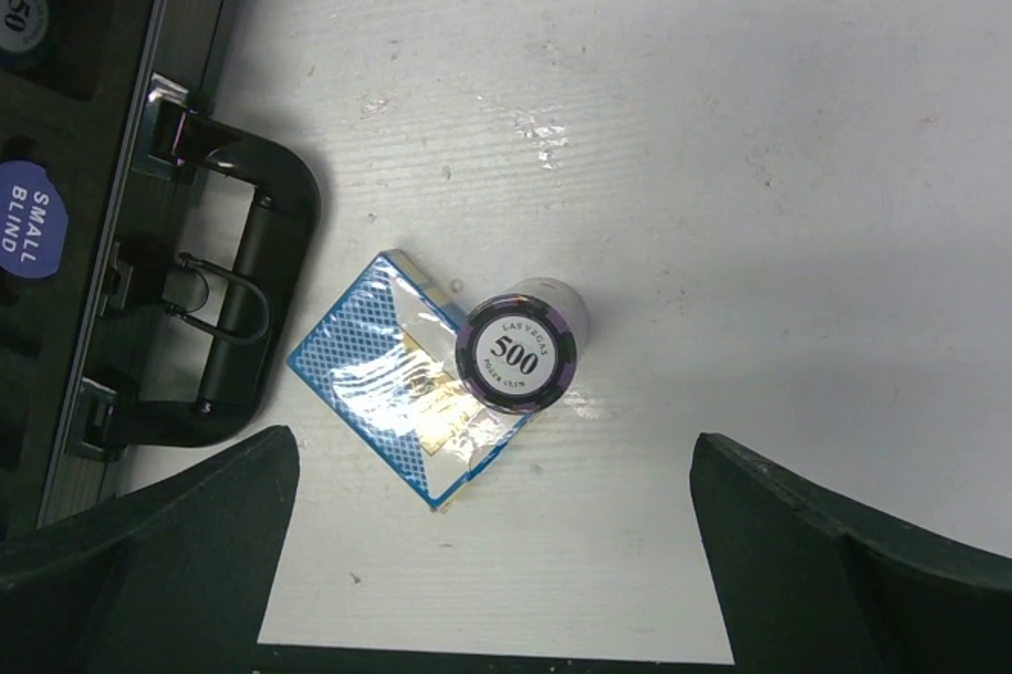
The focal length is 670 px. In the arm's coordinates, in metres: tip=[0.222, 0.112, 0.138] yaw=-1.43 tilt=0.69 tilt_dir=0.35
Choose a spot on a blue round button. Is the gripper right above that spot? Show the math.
Blue round button: pixel (22, 219)
Going straight down, the gripper lands at: (531, 373)
Gap right in the picture ≈ -0.216 m
Gap up in the picture ≈ 0.050 m
Picture right, in the arm's axes = (cos(yaw), sin(yaw)) = (cos(-1.43), sin(-1.43)) = (0.140, -0.990)
Picture up, in the arm's axes = (-sin(yaw), cos(yaw)) = (0.990, 0.140)
Move = gap right * picture right + gap up * picture up = -0.216 * (0.140, -0.990) + 0.050 * (0.990, 0.140) = (0.019, 0.221) m
Goal = tip + move = (0.222, 0.112) + (0.019, 0.221) = (0.241, 0.333) m
Distance to move = sqrt(0.019^2 + 0.221^2) = 0.222 m
Lined up (within 0.02 m)? 0.222 >= 0.02, so no
